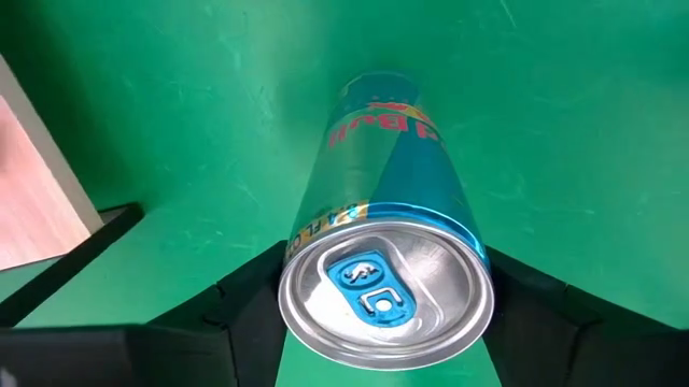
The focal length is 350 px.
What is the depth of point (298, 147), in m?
0.221
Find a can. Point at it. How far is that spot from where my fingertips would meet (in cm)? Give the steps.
Where the fingertips would meet: pixel (380, 258), depth ≈ 11.0 cm
Can: pixel (385, 297), depth ≈ 8.2 cm
Ahead = object depth − fingertip depth = 8.2 − 11.0 = -2.8 cm
Right of the fingertips ≈ -0.1 cm
Down from the fingertips ≈ 0.5 cm
Total distance = √(ahead² + right² + down²) = √((-2.8)² + (-0.1)² + 0.5²) = 2.8 cm
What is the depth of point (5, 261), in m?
0.207
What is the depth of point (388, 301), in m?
0.083
